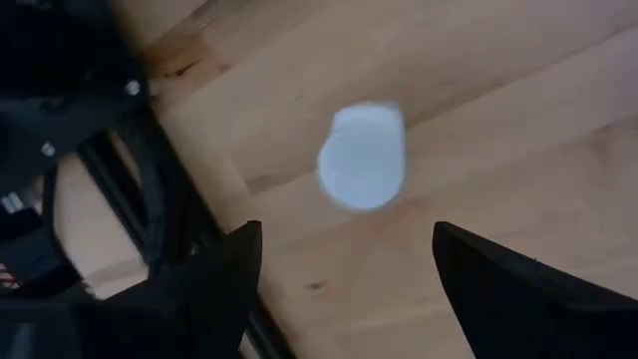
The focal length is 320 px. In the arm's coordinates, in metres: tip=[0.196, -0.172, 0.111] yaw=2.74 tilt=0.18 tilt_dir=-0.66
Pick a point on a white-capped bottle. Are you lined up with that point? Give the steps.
White-capped bottle: at (363, 158)
Going straight down, the gripper lands at: (360, 194)
Offset right in the picture ~ 0.001 m
Offset up in the picture ~ 0.017 m
Picture right, in the arm's axes = (cos(yaw), sin(yaw)) = (cos(2.74), sin(2.74)) = (-0.920, 0.391)
Picture up, in the arm's axes = (-sin(yaw), cos(yaw)) = (-0.391, -0.920)
Move = offset right * picture right + offset up * picture up = 0.001 * (-0.920, 0.391) + 0.017 * (-0.391, -0.920) = (-0.008, -0.015) m
Goal = tip + move = (0.196, -0.172) + (-0.008, -0.015) = (0.188, -0.187) m
Length of the move = sqrt((-0.008)**2 + (-0.015)**2) = 0.017 m
Lined up (within 0.02 m)? 0.017 < 0.02, so yes
